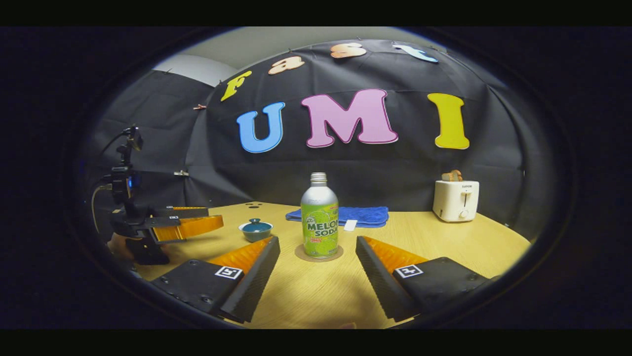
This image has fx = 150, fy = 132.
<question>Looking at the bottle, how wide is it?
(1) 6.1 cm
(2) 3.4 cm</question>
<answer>1</answer>
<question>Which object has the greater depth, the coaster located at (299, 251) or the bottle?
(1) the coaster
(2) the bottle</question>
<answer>1</answer>
